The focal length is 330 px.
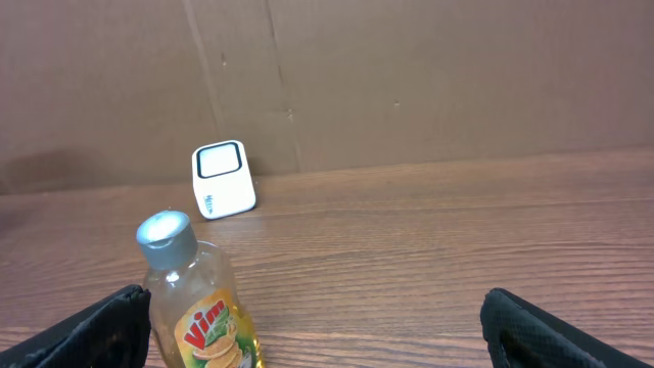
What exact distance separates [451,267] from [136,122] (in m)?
0.643

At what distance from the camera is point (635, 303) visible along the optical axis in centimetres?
28.6

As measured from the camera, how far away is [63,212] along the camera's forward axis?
64.8 centimetres

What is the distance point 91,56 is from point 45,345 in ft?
2.409

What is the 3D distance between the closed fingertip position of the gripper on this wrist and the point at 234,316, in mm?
166

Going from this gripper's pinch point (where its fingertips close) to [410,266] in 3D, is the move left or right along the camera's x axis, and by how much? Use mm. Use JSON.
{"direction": "right", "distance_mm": 96}

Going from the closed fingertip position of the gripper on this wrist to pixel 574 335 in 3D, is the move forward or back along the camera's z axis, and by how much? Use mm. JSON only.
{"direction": "back", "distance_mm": 29}

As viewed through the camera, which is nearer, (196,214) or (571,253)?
(571,253)

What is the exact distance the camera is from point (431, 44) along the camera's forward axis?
52.4cm

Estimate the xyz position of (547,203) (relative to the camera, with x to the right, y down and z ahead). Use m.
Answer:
(0.296, 0.028, 0.437)

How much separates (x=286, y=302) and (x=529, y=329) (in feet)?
0.993

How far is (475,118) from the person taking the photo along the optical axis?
0.563 meters

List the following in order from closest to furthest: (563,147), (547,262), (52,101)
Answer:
(547,262), (563,147), (52,101)

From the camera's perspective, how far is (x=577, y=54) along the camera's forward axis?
0.499 meters

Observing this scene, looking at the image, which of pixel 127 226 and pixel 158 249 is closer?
pixel 158 249

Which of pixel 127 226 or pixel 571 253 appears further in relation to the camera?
pixel 127 226

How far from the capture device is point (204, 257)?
0.218m

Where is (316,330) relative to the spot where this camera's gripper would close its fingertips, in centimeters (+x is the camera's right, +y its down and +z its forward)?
(-0.7, 10.4, 21.5)

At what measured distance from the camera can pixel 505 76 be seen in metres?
0.528

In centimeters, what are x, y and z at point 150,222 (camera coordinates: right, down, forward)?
(-10.5, 2.4, 20.0)

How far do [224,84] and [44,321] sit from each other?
431 millimetres

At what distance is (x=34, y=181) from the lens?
2.574 ft

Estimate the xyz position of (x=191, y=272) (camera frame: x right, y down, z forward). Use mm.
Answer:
(-83, 56, 207)

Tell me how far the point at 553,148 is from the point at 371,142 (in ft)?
1.022

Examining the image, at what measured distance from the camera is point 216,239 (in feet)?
1.565

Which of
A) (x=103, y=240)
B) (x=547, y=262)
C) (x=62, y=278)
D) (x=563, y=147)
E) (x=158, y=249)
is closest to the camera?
(x=158, y=249)

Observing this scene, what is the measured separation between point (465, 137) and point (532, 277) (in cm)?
30.8
